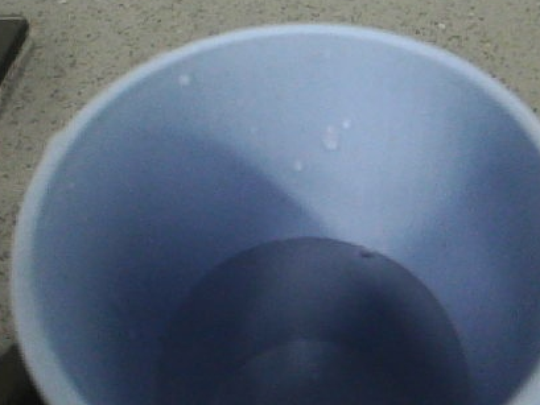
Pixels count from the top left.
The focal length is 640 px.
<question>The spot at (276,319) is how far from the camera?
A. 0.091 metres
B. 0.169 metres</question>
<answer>B. 0.169 metres</answer>
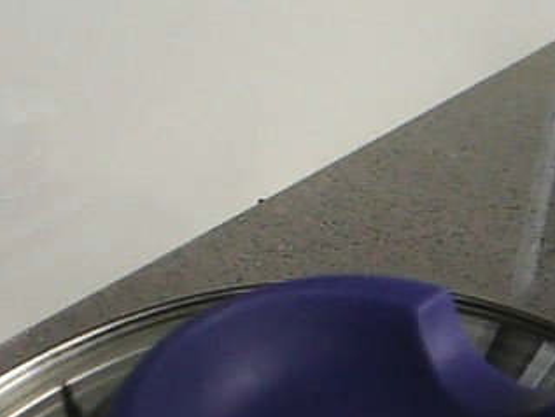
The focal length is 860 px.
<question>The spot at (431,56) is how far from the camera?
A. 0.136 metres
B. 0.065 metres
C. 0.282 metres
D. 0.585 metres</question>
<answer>D. 0.585 metres</answer>
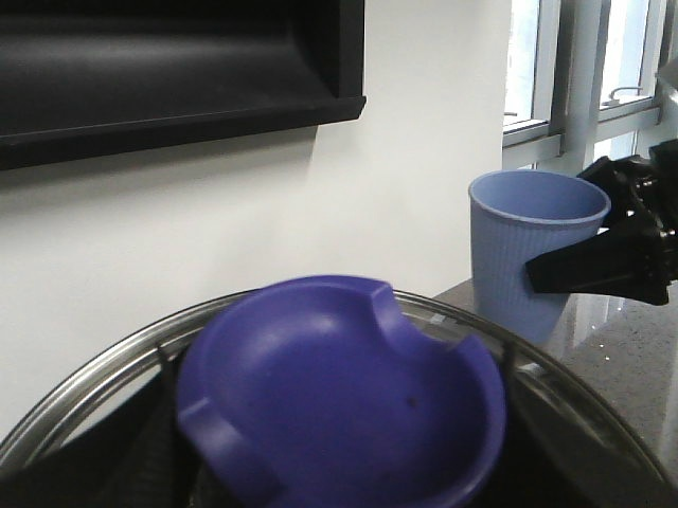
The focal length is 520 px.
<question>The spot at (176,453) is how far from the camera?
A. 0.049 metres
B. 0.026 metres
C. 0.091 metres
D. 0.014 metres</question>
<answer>C. 0.091 metres</answer>
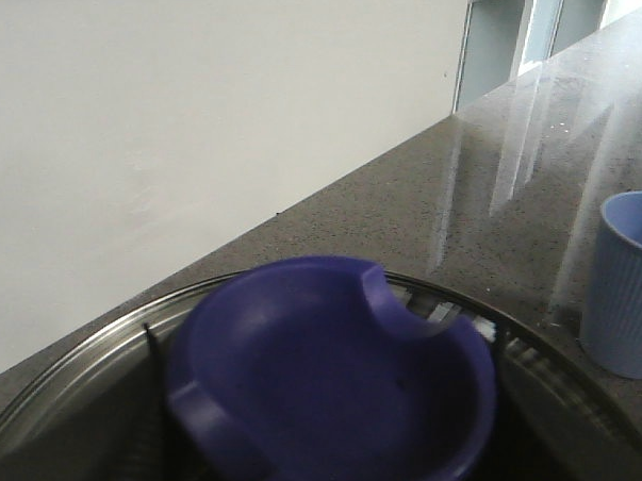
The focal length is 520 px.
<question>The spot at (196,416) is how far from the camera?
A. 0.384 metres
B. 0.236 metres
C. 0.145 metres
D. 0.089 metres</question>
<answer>D. 0.089 metres</answer>
